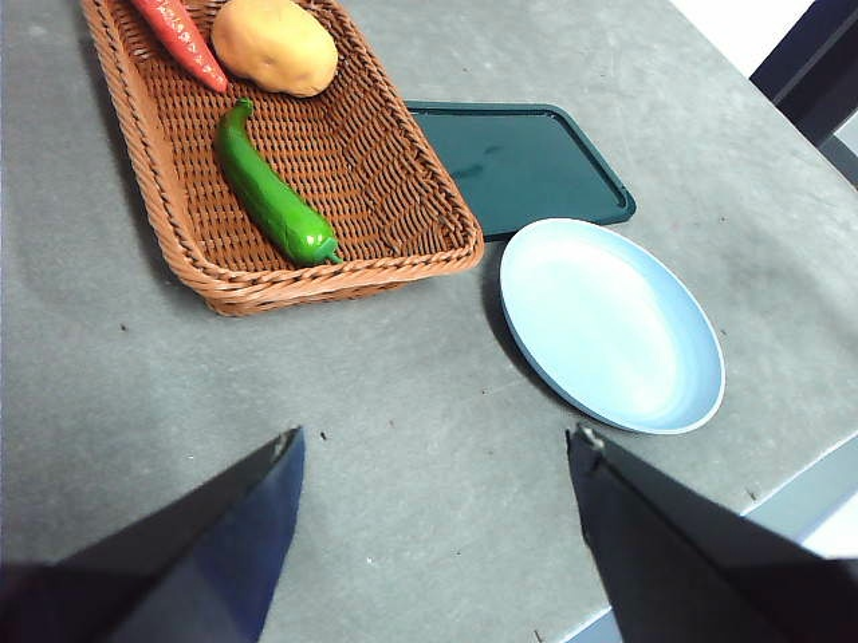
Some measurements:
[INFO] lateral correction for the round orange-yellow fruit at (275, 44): left
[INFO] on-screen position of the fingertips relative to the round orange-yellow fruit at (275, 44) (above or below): below
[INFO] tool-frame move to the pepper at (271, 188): left: 104 millimetres, up: 18 millimetres, forward: 267 millimetres
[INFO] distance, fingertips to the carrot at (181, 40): 408 millimetres
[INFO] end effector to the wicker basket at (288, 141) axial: 359 millimetres
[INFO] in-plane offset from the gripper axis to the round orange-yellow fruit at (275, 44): left: 117 millimetres, up: 105 millimetres
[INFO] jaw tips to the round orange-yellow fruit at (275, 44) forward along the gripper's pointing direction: 364 millimetres
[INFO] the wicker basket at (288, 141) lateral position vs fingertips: left: 112 millimetres
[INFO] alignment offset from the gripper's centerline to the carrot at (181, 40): left: 178 millimetres, up: 106 millimetres
